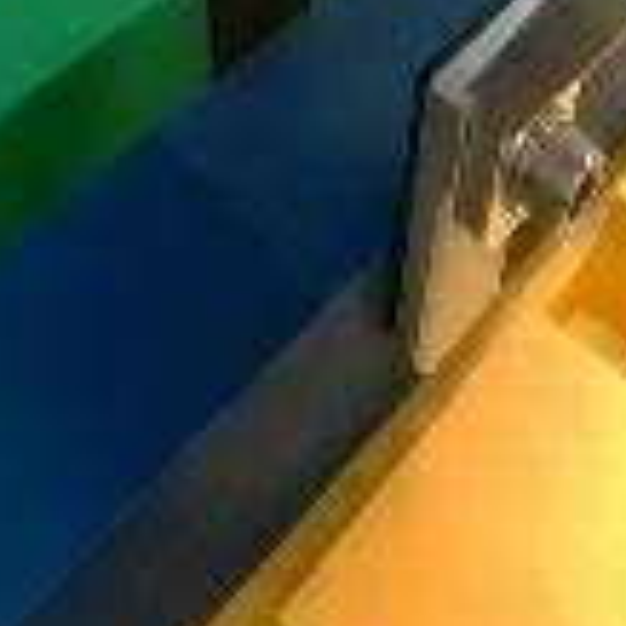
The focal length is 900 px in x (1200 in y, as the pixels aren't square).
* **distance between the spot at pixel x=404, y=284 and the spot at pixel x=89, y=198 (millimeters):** 45
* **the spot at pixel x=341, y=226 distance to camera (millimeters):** 127
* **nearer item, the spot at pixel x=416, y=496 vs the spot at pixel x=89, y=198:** spot at pixel x=89, y=198
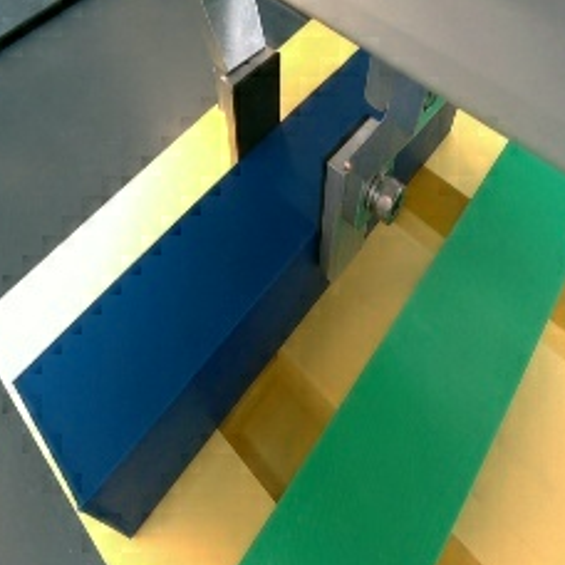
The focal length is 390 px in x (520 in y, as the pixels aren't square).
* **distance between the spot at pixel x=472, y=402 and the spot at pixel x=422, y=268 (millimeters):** 61
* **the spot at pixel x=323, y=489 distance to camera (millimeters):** 103
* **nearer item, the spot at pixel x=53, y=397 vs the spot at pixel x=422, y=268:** spot at pixel x=53, y=397
